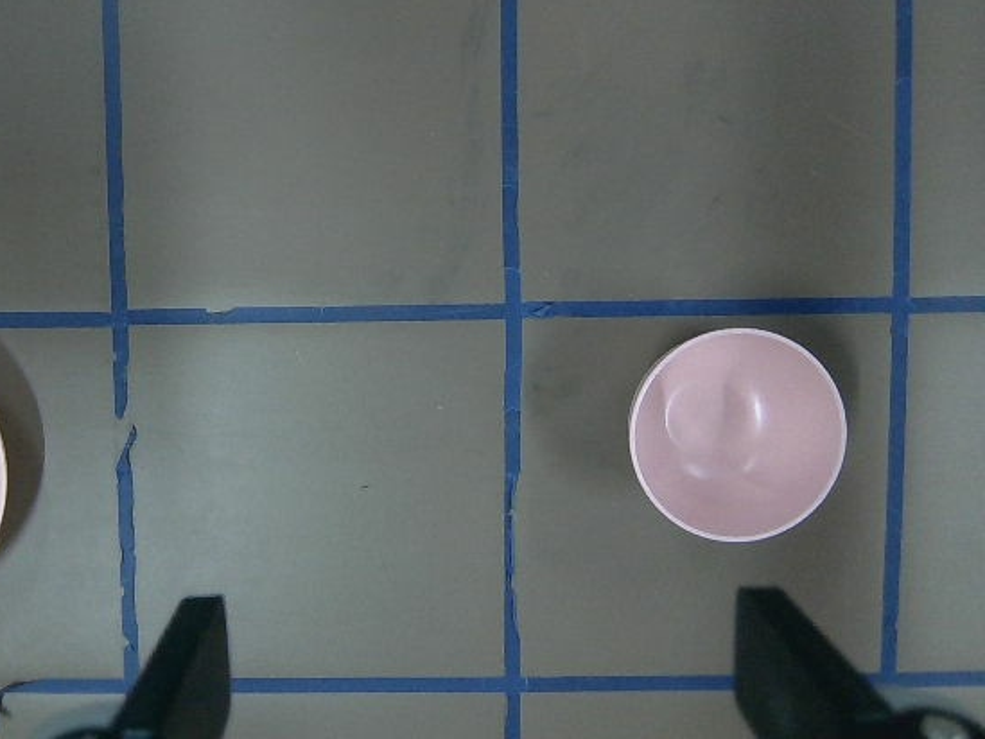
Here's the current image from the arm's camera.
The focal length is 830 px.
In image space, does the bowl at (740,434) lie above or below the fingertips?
The bowl at (740,434) appears above the fingertips in the picture.
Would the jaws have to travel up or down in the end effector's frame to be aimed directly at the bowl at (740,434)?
Move down.
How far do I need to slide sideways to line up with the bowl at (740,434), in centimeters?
Close to 18.5 cm to the right.
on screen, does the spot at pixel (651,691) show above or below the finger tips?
In the photo, the spot at pixel (651,691) is below the finger tips.
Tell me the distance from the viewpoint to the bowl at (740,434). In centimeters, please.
Looks like 51.1 cm.
